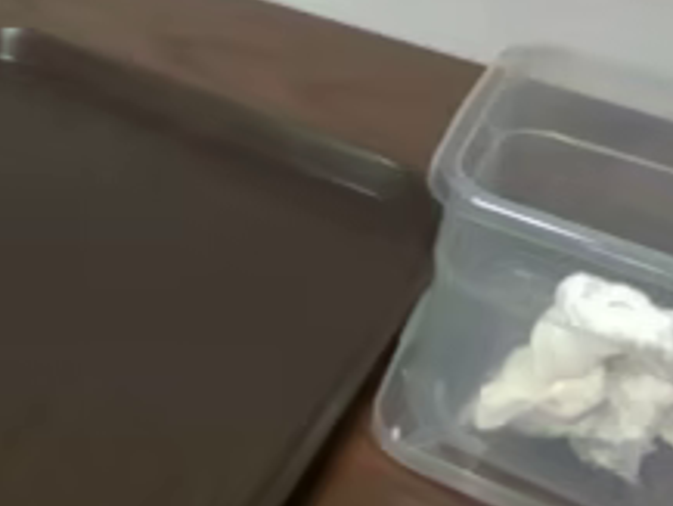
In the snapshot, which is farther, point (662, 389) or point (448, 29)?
point (448, 29)

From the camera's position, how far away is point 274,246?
0.429 meters

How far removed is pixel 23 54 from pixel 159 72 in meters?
0.076

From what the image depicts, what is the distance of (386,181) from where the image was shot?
47.0 centimetres

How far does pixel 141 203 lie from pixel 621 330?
21.8 cm

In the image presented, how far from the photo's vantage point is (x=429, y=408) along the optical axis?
0.348 metres

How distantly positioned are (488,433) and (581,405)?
1.34 inches

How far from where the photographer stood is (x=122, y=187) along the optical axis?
44.2 cm

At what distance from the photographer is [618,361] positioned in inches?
12.12

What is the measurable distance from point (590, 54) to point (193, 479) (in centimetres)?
38.2

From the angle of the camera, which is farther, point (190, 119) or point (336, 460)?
point (190, 119)

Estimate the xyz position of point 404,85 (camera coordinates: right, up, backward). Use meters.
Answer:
(0.037, 0.096, -0.583)

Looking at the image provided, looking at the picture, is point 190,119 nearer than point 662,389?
No

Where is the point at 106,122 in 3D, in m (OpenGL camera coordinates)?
(-0.114, 0.064, -0.486)

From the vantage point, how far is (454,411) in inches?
13.51

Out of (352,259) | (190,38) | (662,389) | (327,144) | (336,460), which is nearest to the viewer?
(662,389)

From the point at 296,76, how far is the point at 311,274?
18.9 cm

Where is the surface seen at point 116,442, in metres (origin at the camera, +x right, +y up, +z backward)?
(-0.071, -0.060, -0.325)

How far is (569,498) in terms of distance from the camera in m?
0.337

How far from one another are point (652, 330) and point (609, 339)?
13 mm

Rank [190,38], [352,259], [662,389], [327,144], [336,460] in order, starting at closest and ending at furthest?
[662,389]
[336,460]
[352,259]
[327,144]
[190,38]

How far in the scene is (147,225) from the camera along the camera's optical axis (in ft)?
1.391

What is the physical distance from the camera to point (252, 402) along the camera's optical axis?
0.352 m
